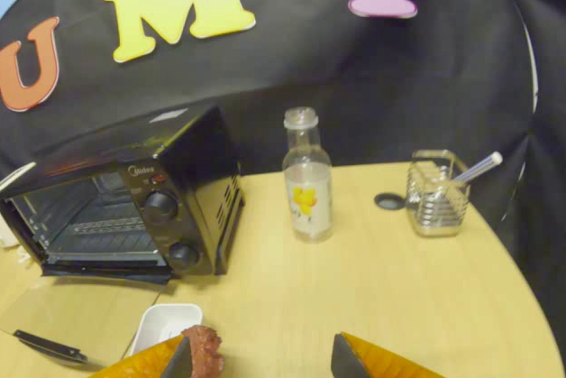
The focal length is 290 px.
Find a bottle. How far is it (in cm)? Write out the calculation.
Location: (308, 160)
Endpoints: (284, 175), (331, 173)
Size in pixels = √((331 - 284)² + (175 - 173)²) = 47 px
True size ≈ 5.8 cm
Depth = focal length · true size / size in pixels = 290 · 5.8 / 47 = 35.8 cm
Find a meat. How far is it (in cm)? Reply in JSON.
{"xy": [204, 337], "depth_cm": 19.4}
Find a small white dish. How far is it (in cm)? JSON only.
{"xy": [168, 318], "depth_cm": 28.5}
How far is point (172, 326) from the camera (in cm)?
28.7
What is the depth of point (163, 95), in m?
0.592
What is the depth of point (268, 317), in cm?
30.7
